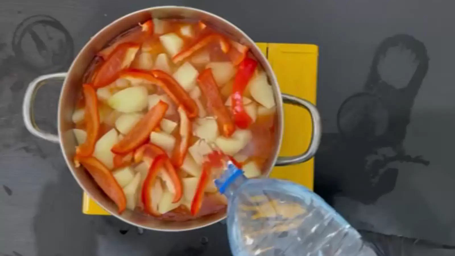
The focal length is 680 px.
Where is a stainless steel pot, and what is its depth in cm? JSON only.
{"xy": [77, 81], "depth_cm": 86.4}
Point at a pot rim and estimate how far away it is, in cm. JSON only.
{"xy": [256, 53], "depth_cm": 85.3}
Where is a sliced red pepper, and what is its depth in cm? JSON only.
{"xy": [166, 86], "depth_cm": 84.2}
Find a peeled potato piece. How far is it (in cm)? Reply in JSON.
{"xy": [106, 148], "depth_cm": 85.1}
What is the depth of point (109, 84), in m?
0.863
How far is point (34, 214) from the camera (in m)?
0.983
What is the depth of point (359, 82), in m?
0.999
